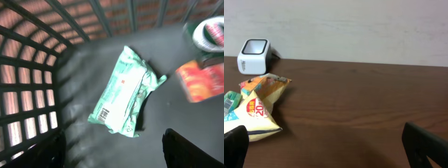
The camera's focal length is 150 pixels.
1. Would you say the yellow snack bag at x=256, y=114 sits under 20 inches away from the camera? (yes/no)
Yes
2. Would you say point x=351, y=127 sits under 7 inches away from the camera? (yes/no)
No
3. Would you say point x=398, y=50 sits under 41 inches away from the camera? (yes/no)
Yes
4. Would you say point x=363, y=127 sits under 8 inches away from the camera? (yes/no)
No
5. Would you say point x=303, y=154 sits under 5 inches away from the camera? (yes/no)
No
